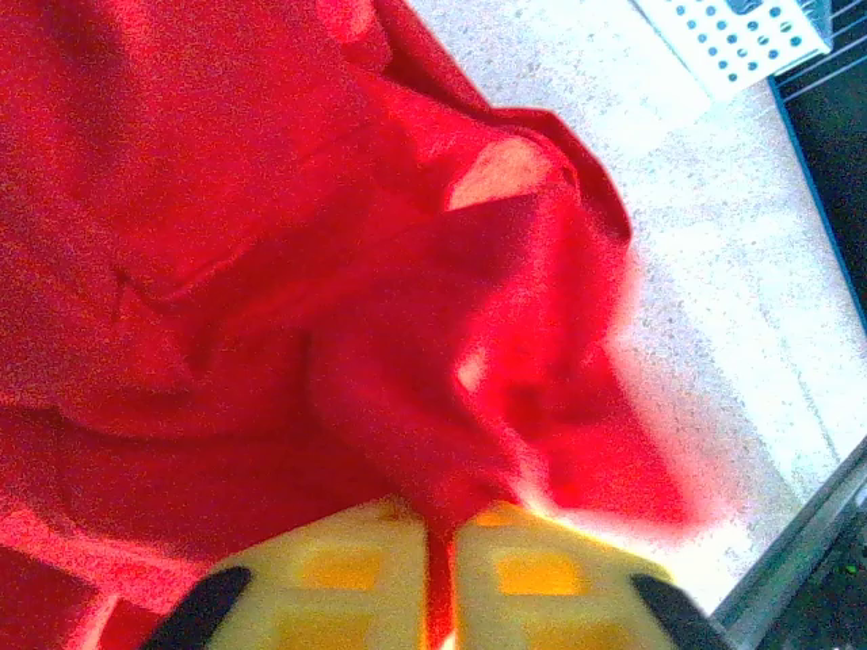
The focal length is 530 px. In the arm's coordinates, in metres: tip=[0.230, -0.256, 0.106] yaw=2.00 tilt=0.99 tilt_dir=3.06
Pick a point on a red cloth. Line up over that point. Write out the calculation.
Red cloth: pixel (314, 283)
Going straight down, the gripper lands at: (265, 513)
Gap right in the picture ≈ -0.011 m, ignoring height (the point only appears right of the landing spot because of the viewpoint)
Gap up in the picture ≈ 0.057 m
Picture right, in the arm's axes = (cos(yaw), sin(yaw)) = (cos(2.00), sin(2.00)) = (-0.416, 0.909)
Picture up, in the arm's axes = (-sin(yaw), cos(yaw)) = (-0.909, -0.416)
Move = gap right · picture right + gap up · picture up = -0.011 · (-0.416, 0.909) + 0.057 · (-0.909, -0.416) = (-0.047, -0.034) m
Target = tip + move = (0.230, -0.256) + (-0.047, -0.034) = (0.183, -0.290) m
Distance to move = √((-0.047)² + (-0.034)²) = 0.058 m
Already lined up (within 0.02 m)? 0.058 ≥ 0.02, so no
